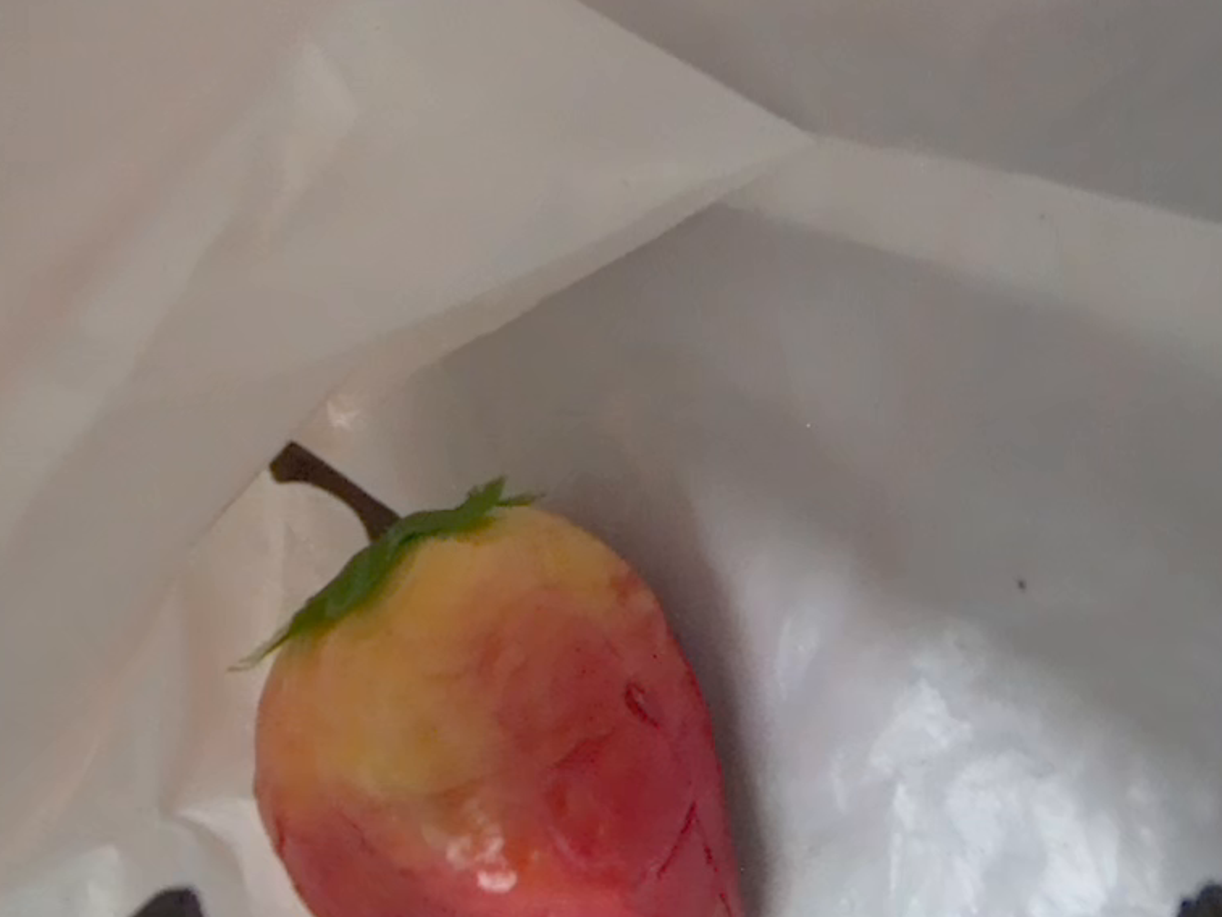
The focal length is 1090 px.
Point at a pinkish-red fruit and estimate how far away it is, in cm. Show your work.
Pixel: (506, 796)
Edges: (255, 747), (726, 779)
Span in the image = √((726 - 255)² + (779 - 747)²) = 472 px
Real span ≈ 6.0 cm
Depth = focal length × real span / span in the image = 1090 × 6.0 / 472 = 13.9 cm
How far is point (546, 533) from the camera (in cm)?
14.2
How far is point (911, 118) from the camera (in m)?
0.126
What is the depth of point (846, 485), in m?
0.134
